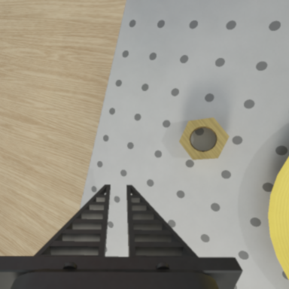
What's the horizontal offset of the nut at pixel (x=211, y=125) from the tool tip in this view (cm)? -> Right: 7.3 centimetres.
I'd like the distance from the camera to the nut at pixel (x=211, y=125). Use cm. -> 14.2 centimetres.
